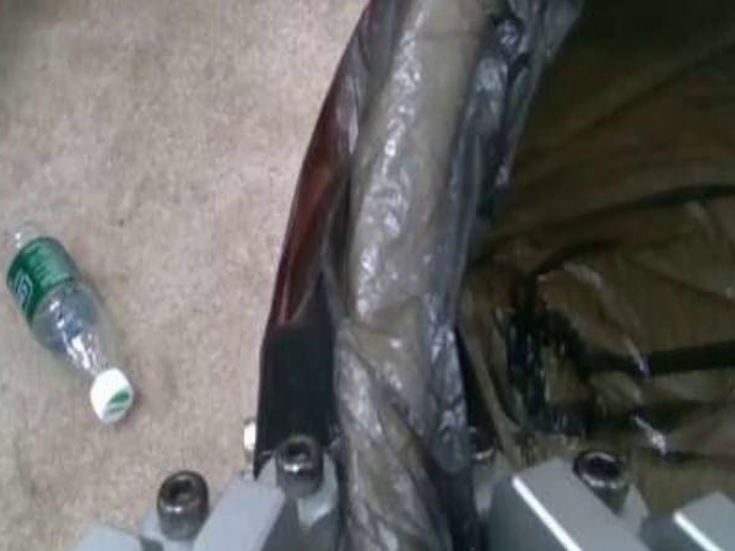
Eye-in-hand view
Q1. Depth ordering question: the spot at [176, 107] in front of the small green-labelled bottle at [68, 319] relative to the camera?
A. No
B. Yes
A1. A

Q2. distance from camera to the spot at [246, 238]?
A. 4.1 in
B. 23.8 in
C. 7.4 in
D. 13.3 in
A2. B

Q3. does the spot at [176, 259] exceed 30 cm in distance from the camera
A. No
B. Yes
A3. B

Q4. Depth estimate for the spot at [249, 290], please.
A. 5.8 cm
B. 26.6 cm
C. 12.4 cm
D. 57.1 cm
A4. D

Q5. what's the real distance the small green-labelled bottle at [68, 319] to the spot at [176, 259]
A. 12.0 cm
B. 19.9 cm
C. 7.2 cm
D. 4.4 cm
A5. A

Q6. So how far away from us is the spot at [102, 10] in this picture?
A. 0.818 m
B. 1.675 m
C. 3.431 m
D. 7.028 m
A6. A

